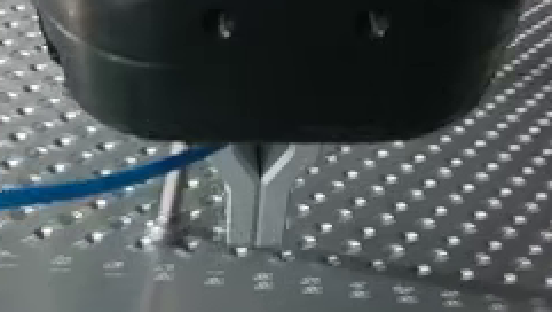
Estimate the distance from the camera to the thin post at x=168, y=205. 27.4 cm
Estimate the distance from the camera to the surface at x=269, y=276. 27.9 cm
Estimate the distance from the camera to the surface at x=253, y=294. 26.9 cm
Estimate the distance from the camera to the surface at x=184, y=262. 27.4 cm
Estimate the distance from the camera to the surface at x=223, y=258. 28.1 cm
